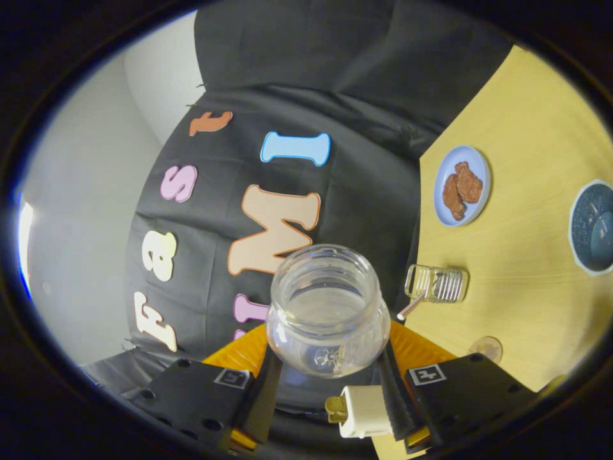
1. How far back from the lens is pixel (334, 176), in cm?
77.0 centimetres.
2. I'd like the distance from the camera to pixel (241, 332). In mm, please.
663 millimetres.
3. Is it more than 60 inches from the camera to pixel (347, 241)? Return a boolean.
False
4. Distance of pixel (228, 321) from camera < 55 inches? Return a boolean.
True
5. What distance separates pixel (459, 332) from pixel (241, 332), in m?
0.694 metres.
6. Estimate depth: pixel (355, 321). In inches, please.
3.4 inches.
